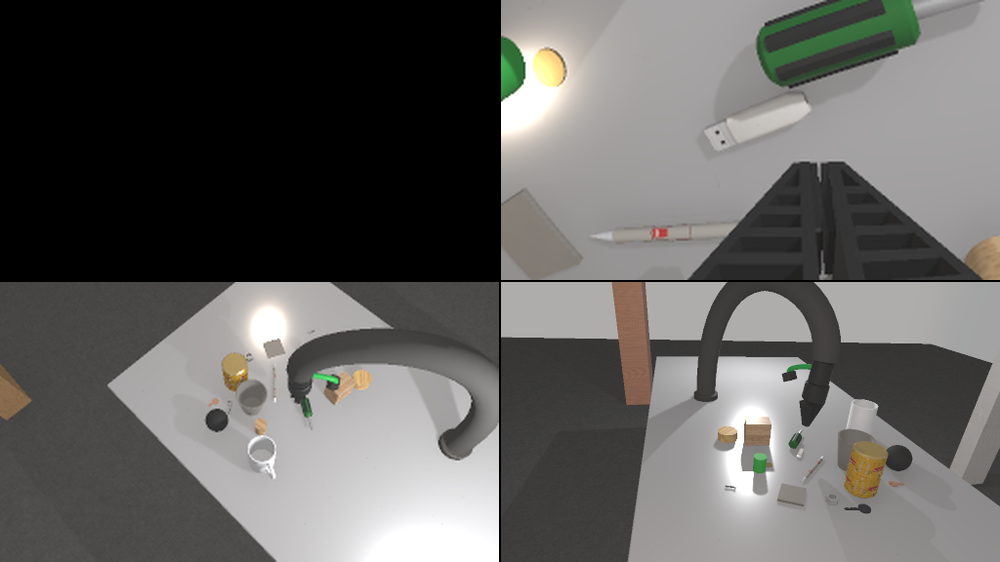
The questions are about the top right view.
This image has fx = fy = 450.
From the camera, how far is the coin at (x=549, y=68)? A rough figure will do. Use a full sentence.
Seen from the camera, the coin at (x=549, y=68) lies at a depth of 21 cm.
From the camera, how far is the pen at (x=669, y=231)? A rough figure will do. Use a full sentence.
Seen from the camera, the pen at (x=669, y=231) lies at a depth of 23 cm.
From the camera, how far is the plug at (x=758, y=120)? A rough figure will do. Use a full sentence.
Seen from the camera, the plug at (x=758, y=120) lies at a depth of 19 cm.
